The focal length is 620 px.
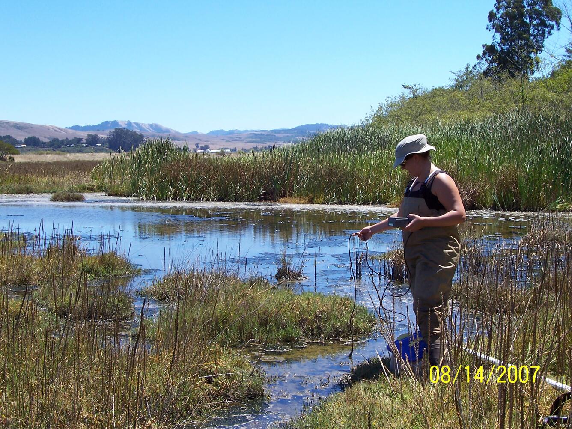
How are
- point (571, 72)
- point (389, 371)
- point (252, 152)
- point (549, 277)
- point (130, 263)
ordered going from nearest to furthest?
point (389, 371), point (549, 277), point (130, 263), point (252, 152), point (571, 72)

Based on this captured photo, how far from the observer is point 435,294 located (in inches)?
177

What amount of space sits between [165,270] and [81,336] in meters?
4.06

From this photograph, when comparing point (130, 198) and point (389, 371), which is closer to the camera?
point (389, 371)

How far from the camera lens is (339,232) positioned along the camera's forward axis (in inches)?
586

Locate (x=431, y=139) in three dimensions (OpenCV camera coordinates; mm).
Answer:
(5384, -2759, 23047)

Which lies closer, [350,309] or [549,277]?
[549,277]

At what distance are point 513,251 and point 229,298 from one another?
5.14 m

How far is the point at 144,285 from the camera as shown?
8.88 meters

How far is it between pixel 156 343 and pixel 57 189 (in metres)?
22.5

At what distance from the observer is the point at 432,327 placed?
4602 millimetres

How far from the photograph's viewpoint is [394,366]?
4852mm

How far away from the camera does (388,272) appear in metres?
9.38

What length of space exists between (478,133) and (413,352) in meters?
19.4

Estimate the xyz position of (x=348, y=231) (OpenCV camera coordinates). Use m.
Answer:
(1.51, 0.41, 14.99)

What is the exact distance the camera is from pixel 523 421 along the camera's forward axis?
2951mm

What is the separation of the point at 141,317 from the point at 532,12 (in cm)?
6664

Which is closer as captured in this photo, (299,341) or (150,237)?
(299,341)

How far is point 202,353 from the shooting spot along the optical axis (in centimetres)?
518

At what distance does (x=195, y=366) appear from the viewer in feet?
16.2

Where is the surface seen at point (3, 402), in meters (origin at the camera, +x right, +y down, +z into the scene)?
(-1.82, 1.21, 4.02)

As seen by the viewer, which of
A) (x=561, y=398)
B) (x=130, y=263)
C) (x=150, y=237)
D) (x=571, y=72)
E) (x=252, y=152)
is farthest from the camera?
(x=571, y=72)

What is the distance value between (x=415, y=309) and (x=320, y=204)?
54.7 ft
